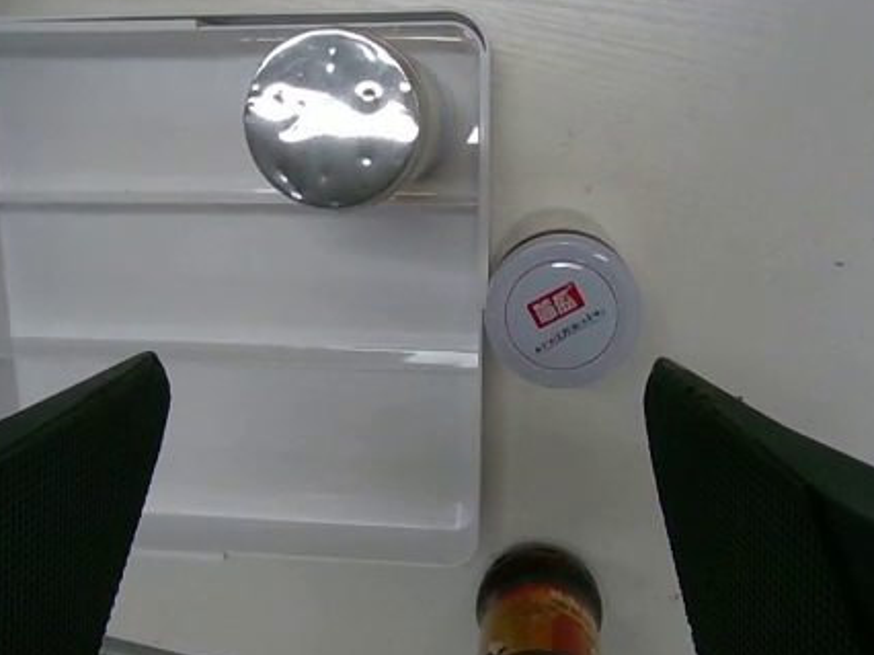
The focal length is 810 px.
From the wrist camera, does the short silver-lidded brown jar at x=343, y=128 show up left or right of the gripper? Left
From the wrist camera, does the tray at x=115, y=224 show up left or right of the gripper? Left
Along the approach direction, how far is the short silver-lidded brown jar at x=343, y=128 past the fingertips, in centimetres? ~11.5 centimetres
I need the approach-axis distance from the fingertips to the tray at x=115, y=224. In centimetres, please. ~21.0 centimetres
